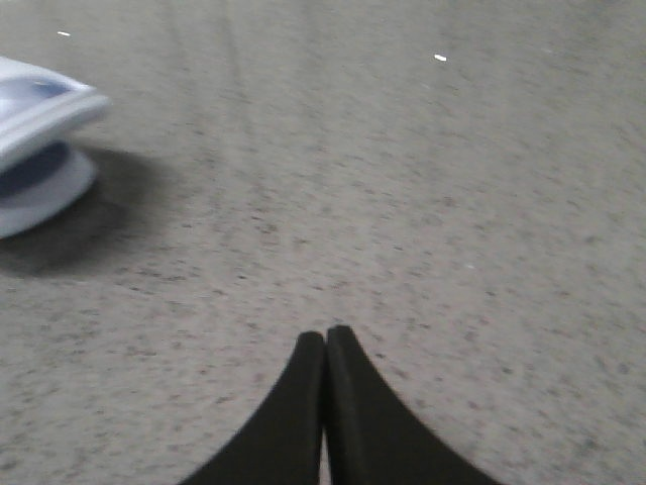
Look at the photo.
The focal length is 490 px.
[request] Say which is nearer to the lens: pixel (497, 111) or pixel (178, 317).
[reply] Pixel (178, 317) is closest.
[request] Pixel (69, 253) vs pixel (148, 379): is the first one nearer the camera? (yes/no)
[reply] no
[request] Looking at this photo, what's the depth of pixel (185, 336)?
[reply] 8.3 in.
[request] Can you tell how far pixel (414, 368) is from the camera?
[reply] Maybe 7.3 in.
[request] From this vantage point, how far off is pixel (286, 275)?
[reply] Close to 9.0 in.
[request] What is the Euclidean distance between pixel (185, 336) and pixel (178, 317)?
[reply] 0.5 in or so.
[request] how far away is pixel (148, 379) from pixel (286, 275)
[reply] The distance is about 2.8 in.
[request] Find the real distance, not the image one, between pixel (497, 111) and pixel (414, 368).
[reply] 7.4 in
